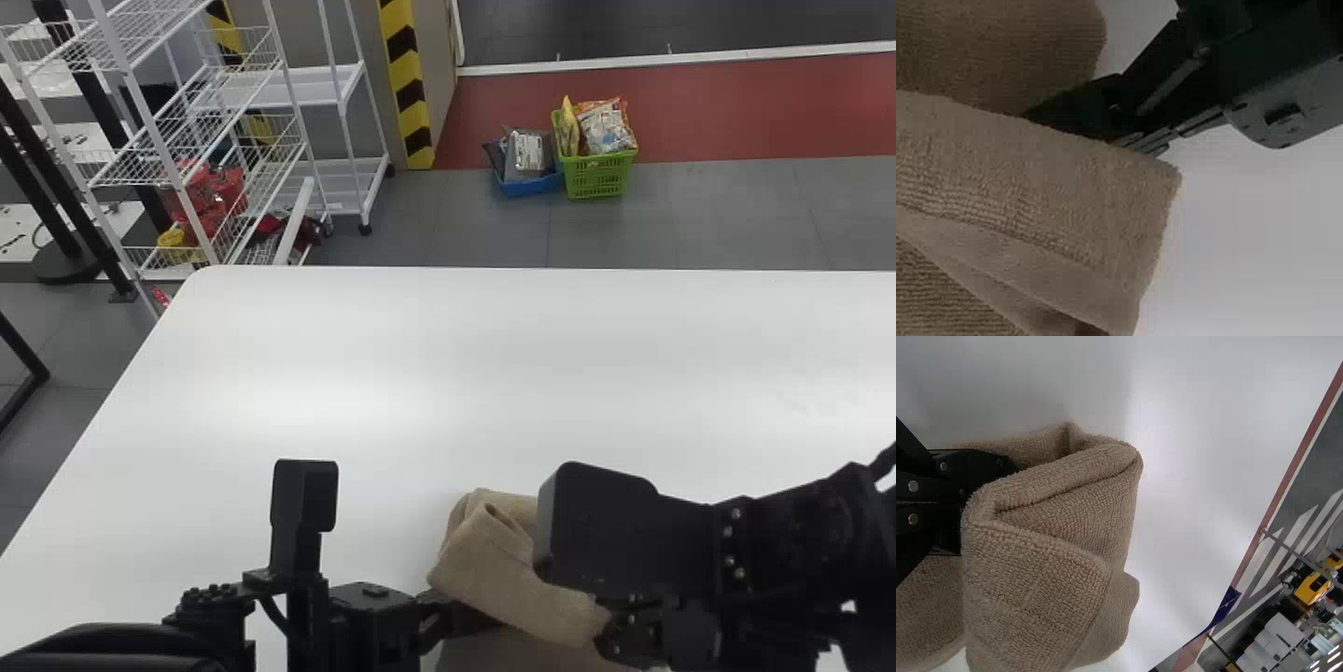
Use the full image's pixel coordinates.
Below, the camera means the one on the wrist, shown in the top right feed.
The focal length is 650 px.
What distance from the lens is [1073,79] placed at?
12.27 inches

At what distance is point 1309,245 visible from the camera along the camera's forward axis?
1.355 feet

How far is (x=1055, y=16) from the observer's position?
0.989ft

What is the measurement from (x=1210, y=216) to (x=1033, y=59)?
0.460ft

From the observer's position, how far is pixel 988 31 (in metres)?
0.289

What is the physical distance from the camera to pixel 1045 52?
303 millimetres

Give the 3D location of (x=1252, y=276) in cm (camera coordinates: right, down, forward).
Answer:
(7.8, 6.5, 39.9)

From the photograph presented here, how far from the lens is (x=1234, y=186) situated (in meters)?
0.377

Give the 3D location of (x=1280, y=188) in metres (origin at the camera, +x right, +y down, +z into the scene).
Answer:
(0.092, 0.012, 0.391)

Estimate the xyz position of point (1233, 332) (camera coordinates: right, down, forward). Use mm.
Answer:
(67, 99, 403)

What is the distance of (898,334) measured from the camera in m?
0.288

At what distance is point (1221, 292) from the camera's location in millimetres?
392

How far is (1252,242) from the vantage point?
0.393 metres
